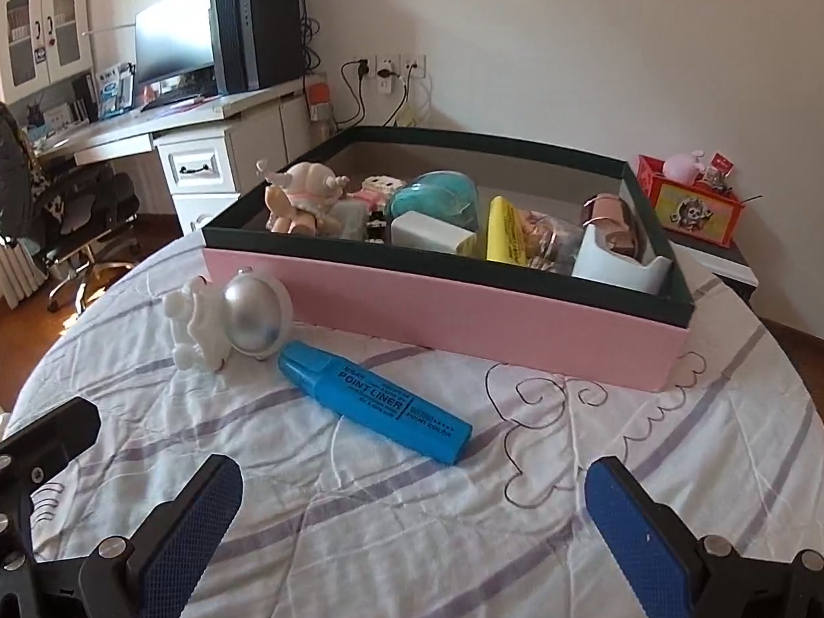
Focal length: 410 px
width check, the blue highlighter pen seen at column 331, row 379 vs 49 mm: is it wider no
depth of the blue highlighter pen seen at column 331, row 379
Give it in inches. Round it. About 8 in from the camera.
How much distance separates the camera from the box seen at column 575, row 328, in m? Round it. The box seen at column 575, row 328 sits about 0.19 m away.
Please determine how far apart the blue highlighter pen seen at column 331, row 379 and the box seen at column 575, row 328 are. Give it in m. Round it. That's roughly 0.12 m.
